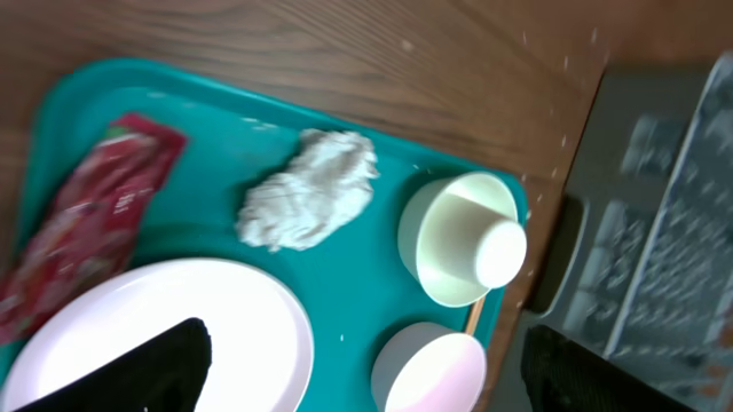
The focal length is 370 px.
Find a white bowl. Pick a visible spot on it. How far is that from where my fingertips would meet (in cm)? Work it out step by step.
Where the fingertips would meet: at (363, 338), depth ~ 9.5 cm
White bowl: at (428, 371), depth ~ 39.8 cm
Ahead = object depth - fingertip depth = 39.8 - 9.5 = 30.3 cm
Right of the fingertips ~ 6.7 cm
Down from the fingertips ~ 14.3 cm
Distance = sqrt(ahead**2 + right**2 + down**2) = sqrt(30.3**2 + 6.7**2 + 14.3**2) = 34.2 cm
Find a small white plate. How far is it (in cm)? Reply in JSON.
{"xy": [218, 291], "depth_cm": 26.8}
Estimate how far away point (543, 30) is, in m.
0.381
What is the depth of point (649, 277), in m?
0.498
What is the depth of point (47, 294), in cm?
21.0
